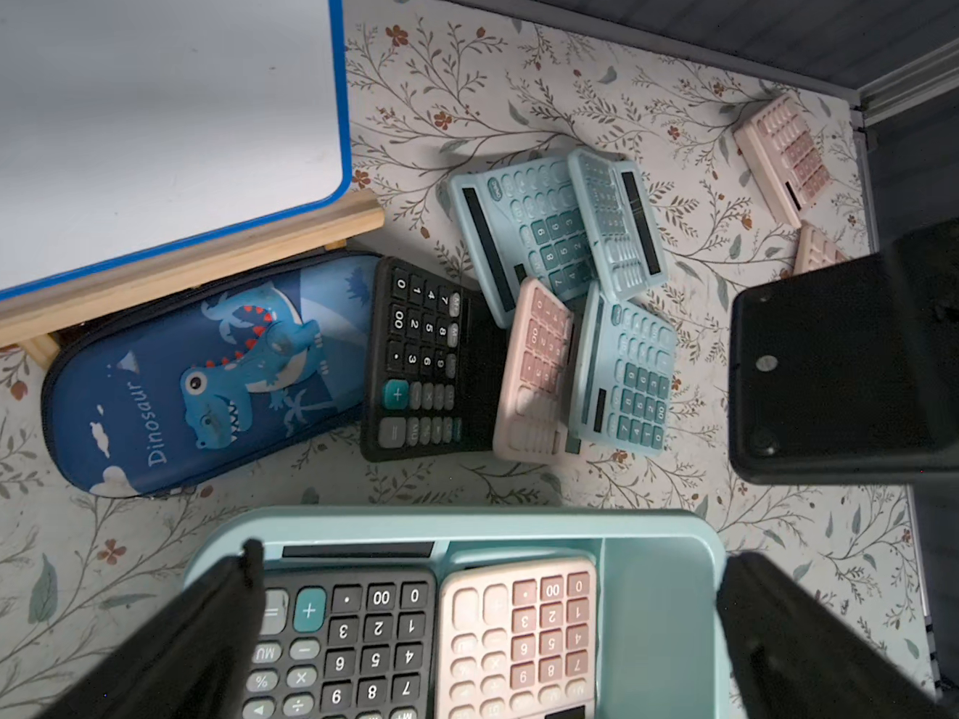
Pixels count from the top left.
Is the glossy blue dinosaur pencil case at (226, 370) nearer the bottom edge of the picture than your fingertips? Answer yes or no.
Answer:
no
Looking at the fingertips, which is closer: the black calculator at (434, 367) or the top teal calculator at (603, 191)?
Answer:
the black calculator
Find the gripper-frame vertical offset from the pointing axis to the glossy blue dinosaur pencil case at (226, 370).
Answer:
down by 84 mm
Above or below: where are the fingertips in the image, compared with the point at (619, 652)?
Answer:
above
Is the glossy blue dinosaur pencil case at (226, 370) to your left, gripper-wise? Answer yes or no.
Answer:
yes
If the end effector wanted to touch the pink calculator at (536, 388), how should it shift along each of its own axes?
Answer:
right by 38 mm, down by 125 mm, forward by 229 mm
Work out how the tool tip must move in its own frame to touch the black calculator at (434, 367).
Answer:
left by 34 mm, down by 104 mm, forward by 223 mm
